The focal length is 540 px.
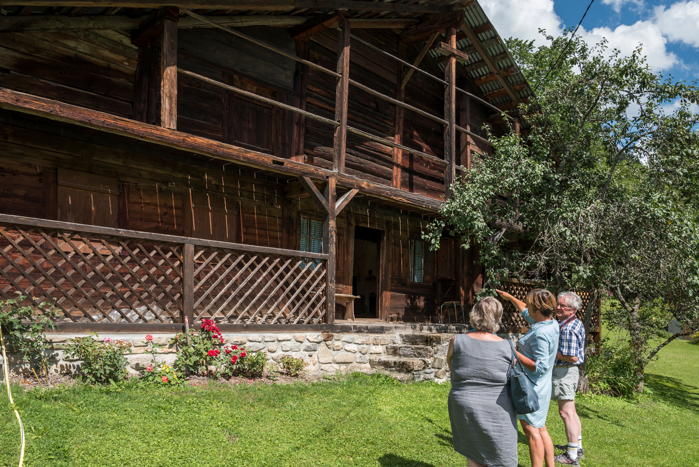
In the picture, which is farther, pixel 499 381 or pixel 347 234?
pixel 347 234

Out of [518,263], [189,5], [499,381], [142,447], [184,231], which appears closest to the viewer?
[499,381]

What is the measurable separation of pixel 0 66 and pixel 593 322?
14.6m

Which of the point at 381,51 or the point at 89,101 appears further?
the point at 381,51

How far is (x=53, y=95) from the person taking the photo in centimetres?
746

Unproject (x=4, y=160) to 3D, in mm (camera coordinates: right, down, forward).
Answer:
(-4542, -959, 7133)

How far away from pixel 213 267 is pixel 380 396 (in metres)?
2.75

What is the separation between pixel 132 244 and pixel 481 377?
4992 mm

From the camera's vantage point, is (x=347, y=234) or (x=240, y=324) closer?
(x=240, y=324)

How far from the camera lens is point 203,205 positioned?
29.8ft

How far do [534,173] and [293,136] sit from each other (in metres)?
4.44

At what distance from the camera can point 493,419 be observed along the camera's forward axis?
3.45m

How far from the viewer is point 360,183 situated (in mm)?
9275

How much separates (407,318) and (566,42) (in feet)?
23.0

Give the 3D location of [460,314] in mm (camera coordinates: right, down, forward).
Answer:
(2677, 1956, 13051)

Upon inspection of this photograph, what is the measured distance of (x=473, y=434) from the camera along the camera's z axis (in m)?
3.47

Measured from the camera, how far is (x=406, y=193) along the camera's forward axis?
10.3 meters

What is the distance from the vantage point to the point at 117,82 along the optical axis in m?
8.14

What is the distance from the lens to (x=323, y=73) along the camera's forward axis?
10860 millimetres

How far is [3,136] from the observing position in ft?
23.3

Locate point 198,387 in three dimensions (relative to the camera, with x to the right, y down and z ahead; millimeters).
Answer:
(-1683, 1721, 6013)

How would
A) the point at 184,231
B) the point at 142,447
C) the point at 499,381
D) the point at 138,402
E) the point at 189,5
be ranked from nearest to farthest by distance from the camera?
the point at 499,381
the point at 142,447
the point at 138,402
the point at 189,5
the point at 184,231

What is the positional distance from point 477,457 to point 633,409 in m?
7.65
